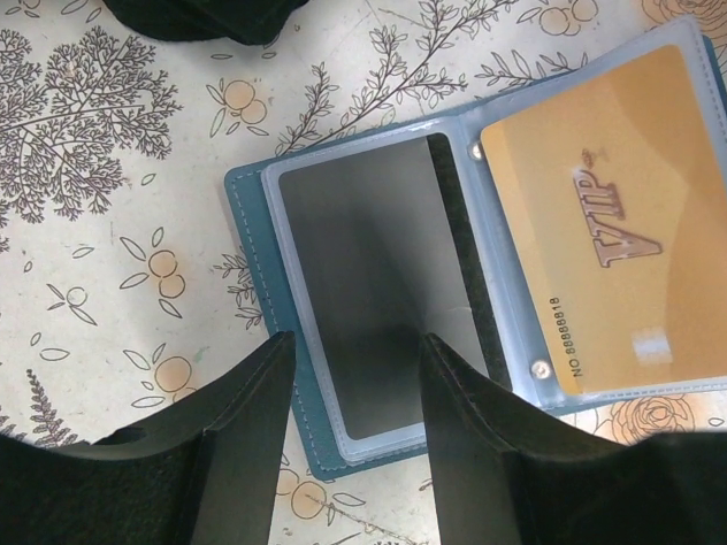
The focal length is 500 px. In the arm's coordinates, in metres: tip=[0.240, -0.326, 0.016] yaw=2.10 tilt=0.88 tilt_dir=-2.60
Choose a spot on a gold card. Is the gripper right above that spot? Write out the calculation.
Gold card: at (611, 183)
Where the gripper would land: (358, 340)
Gap right in the image: about 0.068 m
Gap up in the image: about 0.045 m
Image right, in the arm's axes = (cos(yaw), sin(yaw)) = (cos(2.10), sin(2.10)) = (-0.505, 0.863)
Image up, in the arm's axes = (-sin(yaw), cos(yaw)) = (-0.863, -0.505)
Move = gap right * image right + gap up * image up = 0.068 * (-0.505, 0.863) + 0.045 * (-0.863, -0.505) = (-0.073, 0.036) m
Target = tip + move = (0.240, -0.326) + (-0.073, 0.036) = (0.167, -0.290) m
Length of the move = sqrt((-0.073)^2 + 0.036^2) = 0.081 m
Lined up (within 0.02 m)? 0.081 >= 0.02, so no
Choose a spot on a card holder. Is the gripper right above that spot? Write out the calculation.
Card holder: at (377, 221)
Where the gripper would land: (358, 340)
Gap right in the image: about 0.006 m
Gap up in the image: about 0.038 m
Image right, in the arm's axes = (cos(yaw), sin(yaw)) = (cos(2.10), sin(2.10)) = (-0.505, 0.863)
Image up, in the arm's axes = (-sin(yaw), cos(yaw)) = (-0.863, -0.505)
Move = gap right * image right + gap up * image up = 0.006 * (-0.505, 0.863) + 0.038 * (-0.863, -0.505) = (-0.036, -0.014) m
Target = tip + move = (0.240, -0.326) + (-0.036, -0.014) = (0.204, -0.340) m
Length of the move = sqrt((-0.036)^2 + (-0.014)^2) = 0.039 m
Lined up (within 0.02 m)? 0.039 >= 0.02, so no
